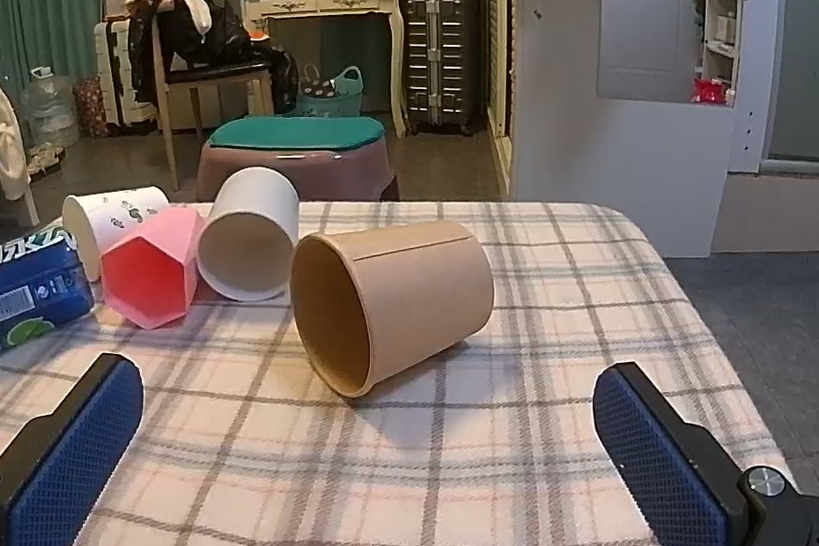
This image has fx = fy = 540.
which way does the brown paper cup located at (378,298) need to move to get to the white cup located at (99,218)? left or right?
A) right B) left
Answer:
B) left
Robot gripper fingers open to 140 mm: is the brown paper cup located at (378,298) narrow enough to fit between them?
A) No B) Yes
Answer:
B) Yes
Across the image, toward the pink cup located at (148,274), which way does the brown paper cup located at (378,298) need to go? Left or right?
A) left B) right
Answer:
A) left
